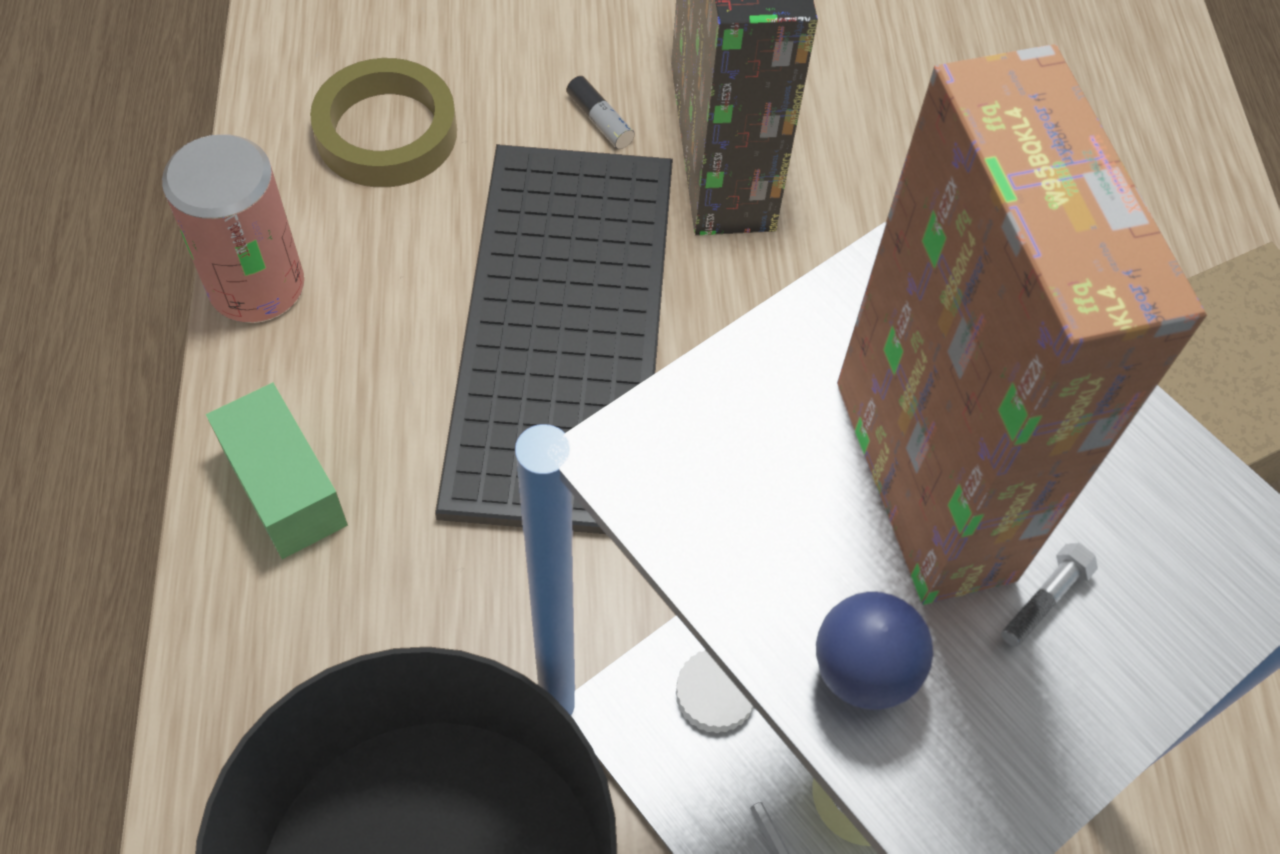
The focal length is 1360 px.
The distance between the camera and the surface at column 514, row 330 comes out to 36 inches.
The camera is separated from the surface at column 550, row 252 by 37 inches.
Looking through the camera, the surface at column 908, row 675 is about 18 inches away.
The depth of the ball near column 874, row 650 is 17 inches.
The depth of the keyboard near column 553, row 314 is 36 inches.
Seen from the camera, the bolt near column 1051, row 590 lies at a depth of 19 inches.
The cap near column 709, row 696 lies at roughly 31 inches from the camera.
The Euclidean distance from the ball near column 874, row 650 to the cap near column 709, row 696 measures 14 inches.
